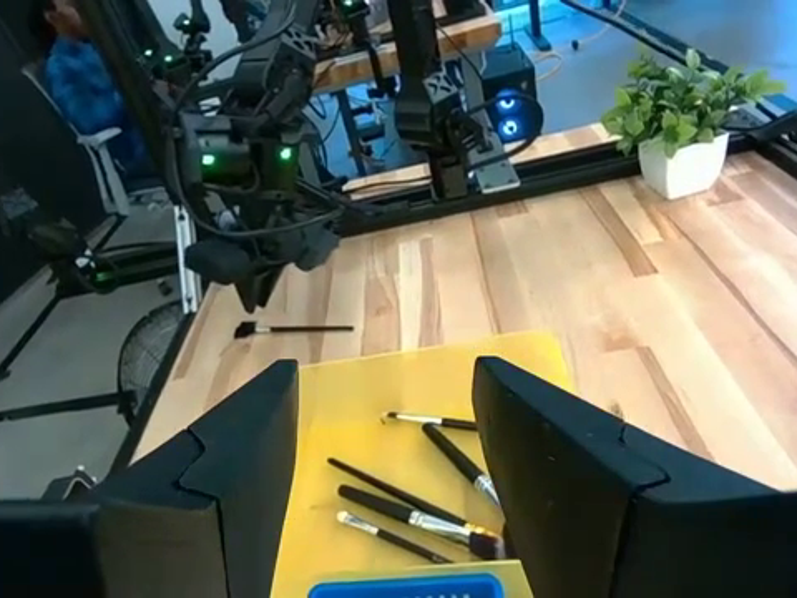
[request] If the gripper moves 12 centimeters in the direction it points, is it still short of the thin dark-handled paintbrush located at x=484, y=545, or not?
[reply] Yes.
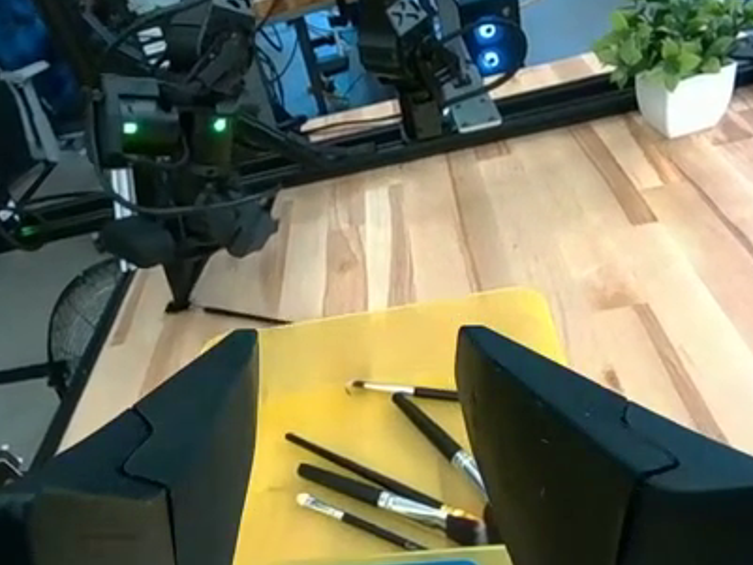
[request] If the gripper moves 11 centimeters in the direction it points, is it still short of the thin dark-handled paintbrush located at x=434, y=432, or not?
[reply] Yes.
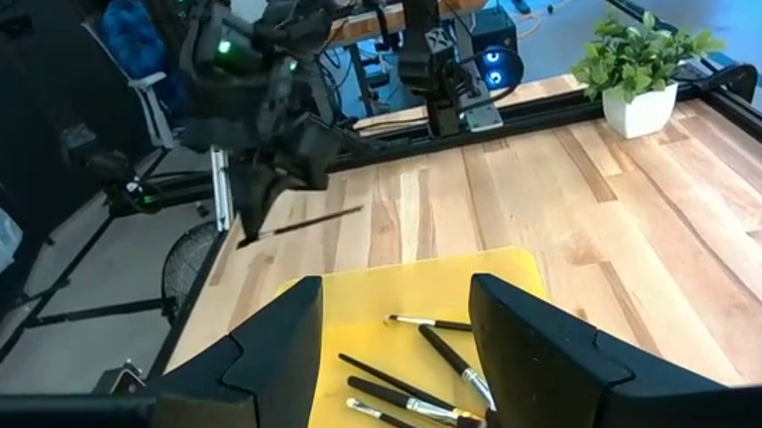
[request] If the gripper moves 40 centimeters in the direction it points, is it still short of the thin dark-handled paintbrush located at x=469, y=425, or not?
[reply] No.
